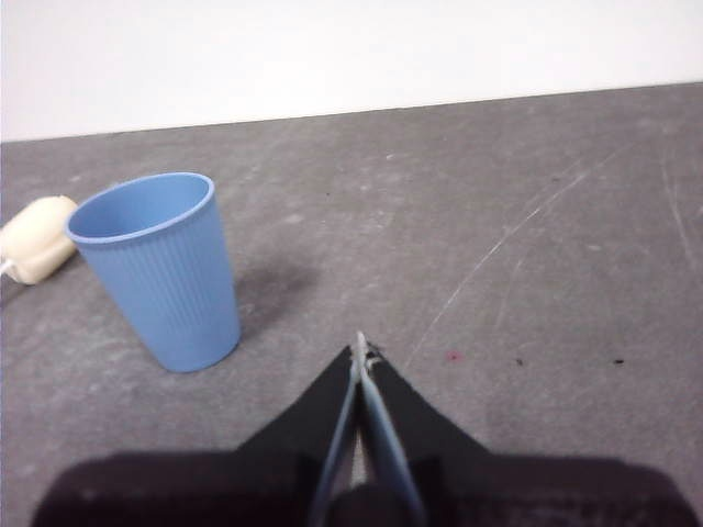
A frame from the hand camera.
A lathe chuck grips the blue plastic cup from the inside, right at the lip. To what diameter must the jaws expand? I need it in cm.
7.7
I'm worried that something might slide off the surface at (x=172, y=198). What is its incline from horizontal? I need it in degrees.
76
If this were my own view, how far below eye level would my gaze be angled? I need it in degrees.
33
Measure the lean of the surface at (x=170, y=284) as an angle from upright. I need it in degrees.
7
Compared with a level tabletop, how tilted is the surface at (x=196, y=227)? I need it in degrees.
85
